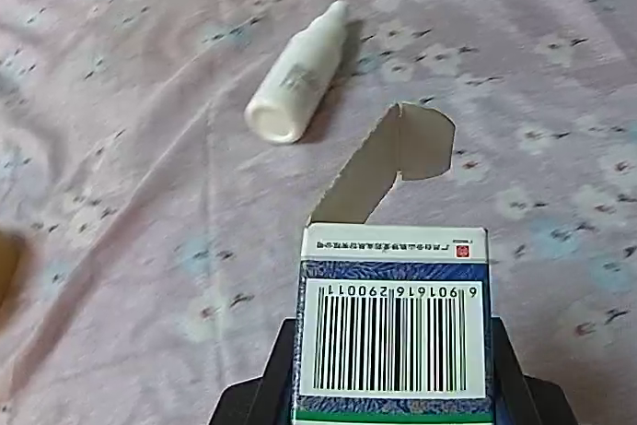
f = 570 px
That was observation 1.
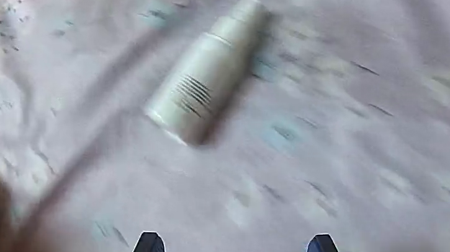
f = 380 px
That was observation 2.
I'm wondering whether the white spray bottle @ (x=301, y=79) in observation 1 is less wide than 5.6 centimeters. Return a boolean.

True

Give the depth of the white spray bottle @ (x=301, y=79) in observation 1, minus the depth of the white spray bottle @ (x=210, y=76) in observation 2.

6.3 centimeters

